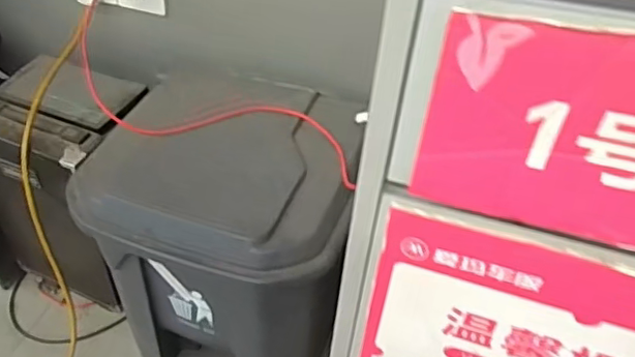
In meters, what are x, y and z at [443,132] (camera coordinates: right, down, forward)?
(0.078, -0.028, 0.408)

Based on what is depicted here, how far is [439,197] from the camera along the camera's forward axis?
0.437m

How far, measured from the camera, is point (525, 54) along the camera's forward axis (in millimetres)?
363

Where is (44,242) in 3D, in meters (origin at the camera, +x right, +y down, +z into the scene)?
(-0.437, 0.101, 0.908)

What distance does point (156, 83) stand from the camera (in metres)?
0.972

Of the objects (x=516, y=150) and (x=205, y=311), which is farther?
(x=205, y=311)

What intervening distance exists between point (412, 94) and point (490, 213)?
10.0 centimetres

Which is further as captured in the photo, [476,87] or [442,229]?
[442,229]

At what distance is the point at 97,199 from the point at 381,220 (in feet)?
1.296

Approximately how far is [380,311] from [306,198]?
0.224 m

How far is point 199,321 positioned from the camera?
85.2 cm

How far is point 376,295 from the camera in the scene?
0.538 metres

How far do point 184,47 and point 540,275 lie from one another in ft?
2.339

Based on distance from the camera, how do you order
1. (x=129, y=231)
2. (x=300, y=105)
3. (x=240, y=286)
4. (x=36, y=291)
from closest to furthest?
1. (x=129, y=231)
2. (x=240, y=286)
3. (x=300, y=105)
4. (x=36, y=291)

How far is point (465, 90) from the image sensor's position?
1.265 feet

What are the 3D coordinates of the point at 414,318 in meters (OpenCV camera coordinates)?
(0.083, 0.125, 0.544)

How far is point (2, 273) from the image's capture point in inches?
44.27

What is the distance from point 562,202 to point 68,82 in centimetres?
76.8

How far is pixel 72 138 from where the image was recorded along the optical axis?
859 mm

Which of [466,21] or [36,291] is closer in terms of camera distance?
[466,21]

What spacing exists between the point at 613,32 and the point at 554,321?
0.236m

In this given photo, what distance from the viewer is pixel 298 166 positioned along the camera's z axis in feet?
2.596

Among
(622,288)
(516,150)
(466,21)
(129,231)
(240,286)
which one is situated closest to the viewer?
(466,21)
